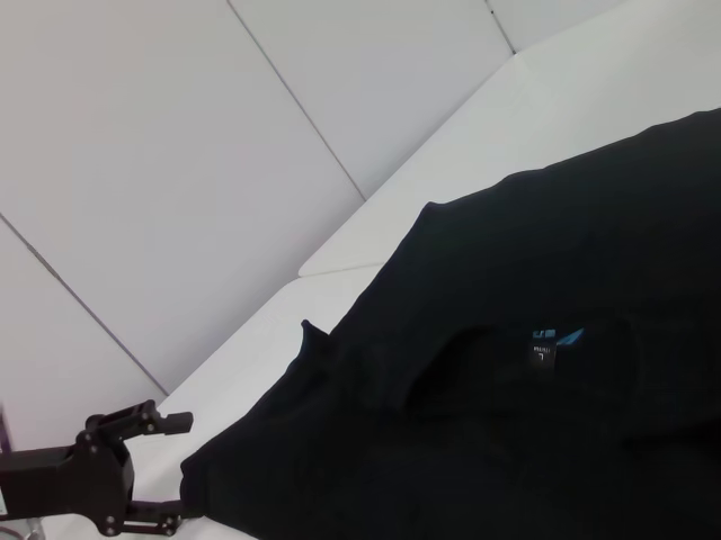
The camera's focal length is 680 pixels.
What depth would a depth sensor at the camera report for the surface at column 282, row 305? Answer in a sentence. The distance between the camera and the surface at column 282, row 305 comes out to 0.829m.
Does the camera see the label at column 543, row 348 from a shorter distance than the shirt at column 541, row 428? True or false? false
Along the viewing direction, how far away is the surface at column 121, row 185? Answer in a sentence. Along the camera's viewing axis, the surface at column 121, row 185 is 0.836m out.
